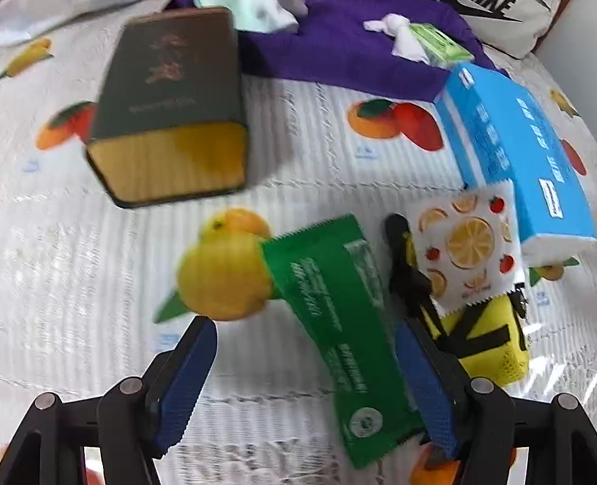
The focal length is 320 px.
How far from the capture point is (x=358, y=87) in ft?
0.777

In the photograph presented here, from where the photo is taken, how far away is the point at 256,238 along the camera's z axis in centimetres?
17.5

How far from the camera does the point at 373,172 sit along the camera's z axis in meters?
0.208

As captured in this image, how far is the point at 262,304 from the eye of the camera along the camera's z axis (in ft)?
0.527

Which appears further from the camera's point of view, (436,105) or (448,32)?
(448,32)

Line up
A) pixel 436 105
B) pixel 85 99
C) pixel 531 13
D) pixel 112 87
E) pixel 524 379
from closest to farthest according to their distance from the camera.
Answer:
1. pixel 112 87
2. pixel 524 379
3. pixel 85 99
4. pixel 436 105
5. pixel 531 13

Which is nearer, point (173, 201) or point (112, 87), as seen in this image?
point (112, 87)

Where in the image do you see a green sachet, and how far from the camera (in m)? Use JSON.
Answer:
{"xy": [338, 336], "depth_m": 0.144}

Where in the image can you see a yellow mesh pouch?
(489, 341)

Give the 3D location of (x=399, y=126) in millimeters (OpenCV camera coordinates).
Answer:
(79, -91, 231)

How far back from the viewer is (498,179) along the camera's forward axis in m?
0.174

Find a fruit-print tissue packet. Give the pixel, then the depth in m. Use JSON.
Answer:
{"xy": [465, 248], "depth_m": 0.147}

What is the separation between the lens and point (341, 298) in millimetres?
147

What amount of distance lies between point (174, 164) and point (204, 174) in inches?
0.75

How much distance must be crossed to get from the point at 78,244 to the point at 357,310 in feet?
0.527

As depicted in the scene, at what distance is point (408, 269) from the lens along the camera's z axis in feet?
0.509

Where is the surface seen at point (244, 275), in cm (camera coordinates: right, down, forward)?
(-2.8, 1.7, 16.5)

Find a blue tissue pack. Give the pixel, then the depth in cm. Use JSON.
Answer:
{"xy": [515, 159], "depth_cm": 16.2}

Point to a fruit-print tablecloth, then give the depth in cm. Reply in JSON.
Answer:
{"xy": [52, 295], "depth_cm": 14.1}

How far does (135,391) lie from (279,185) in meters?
0.145

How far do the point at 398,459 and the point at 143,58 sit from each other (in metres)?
0.255

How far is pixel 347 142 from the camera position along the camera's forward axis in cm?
21.5
